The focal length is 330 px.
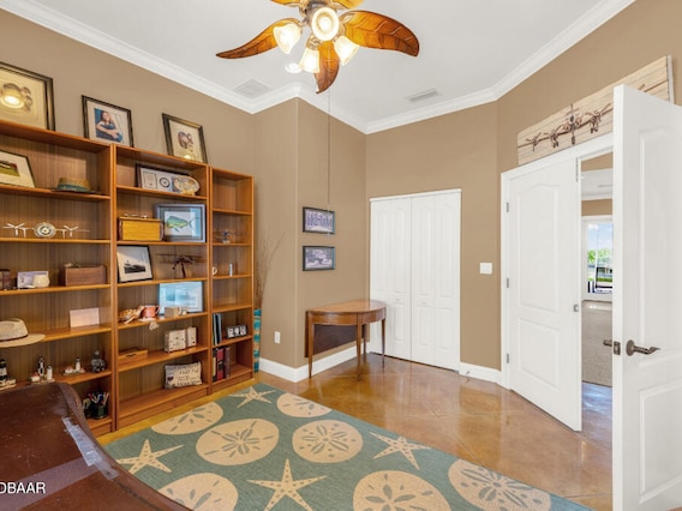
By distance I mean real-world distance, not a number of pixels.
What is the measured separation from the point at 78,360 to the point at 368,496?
2.24 meters

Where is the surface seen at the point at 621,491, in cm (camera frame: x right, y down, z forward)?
(122, 103, 148)

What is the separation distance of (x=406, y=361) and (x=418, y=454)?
191cm

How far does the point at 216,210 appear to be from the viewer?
308cm

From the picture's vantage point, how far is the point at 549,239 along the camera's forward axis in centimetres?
285

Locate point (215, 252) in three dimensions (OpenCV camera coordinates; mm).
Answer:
(-1322, -34, 3427)

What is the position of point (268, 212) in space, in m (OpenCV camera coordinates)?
(-0.82, -0.48, 3.70)

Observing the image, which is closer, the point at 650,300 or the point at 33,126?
the point at 650,300

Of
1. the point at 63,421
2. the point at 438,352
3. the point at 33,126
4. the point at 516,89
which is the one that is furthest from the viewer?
the point at 438,352

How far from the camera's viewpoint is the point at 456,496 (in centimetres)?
186

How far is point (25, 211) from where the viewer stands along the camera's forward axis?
2215mm

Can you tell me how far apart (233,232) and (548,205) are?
2.99m

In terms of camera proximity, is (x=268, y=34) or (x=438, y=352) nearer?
(x=268, y=34)

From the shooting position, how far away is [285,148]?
3.53 metres

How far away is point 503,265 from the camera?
3.37 metres

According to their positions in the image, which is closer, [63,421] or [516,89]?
[63,421]

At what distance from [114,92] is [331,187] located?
2.24 metres

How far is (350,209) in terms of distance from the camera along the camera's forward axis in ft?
13.9

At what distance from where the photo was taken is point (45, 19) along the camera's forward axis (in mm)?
2283

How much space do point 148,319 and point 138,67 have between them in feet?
7.14

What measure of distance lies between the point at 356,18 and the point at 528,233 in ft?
7.79

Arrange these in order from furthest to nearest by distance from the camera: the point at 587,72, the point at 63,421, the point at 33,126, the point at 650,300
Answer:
the point at 587,72
the point at 33,126
the point at 650,300
the point at 63,421

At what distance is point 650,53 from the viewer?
204 centimetres
